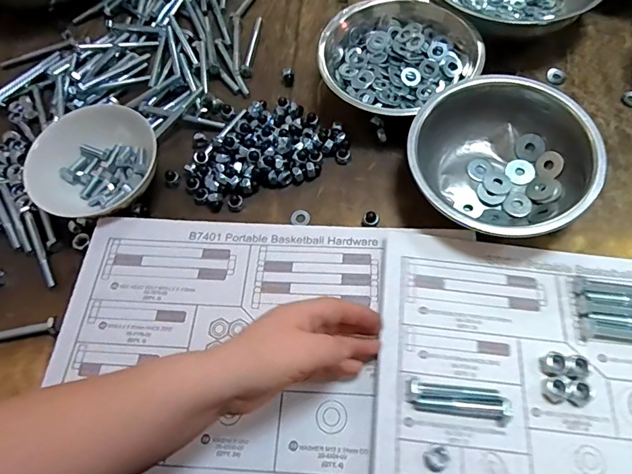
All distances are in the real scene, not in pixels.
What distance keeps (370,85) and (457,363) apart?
0.314 meters

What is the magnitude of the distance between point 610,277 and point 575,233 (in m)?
0.053

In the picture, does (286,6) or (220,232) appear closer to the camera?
(220,232)

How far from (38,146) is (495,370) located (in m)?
0.497

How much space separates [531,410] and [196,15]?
2.078 feet

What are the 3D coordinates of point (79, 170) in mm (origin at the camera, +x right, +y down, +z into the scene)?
(-261, -75, 496)

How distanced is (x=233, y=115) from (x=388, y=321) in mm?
313

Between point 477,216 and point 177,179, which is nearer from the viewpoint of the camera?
point 477,216

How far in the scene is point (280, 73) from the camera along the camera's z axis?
1.845 feet

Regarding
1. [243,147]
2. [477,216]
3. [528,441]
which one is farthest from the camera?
[243,147]

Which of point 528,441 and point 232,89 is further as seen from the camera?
point 232,89

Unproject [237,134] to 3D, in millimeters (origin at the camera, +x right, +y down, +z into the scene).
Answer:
(-89, -119, 502)

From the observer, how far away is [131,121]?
49.0 cm

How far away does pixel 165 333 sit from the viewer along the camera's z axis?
41.5 centimetres

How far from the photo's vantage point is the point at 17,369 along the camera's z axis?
438mm

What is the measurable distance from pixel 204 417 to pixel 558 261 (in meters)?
0.329

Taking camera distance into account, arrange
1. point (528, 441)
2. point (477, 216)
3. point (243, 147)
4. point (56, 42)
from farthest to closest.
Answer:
1. point (56, 42)
2. point (243, 147)
3. point (477, 216)
4. point (528, 441)

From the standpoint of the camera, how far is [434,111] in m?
0.435

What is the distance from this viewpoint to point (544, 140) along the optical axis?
449 millimetres

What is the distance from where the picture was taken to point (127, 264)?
442mm

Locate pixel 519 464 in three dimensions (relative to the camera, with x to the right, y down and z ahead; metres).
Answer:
(0.154, 0.170, 0.342)

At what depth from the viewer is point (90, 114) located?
1.555 feet

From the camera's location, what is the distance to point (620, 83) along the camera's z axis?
0.493 m
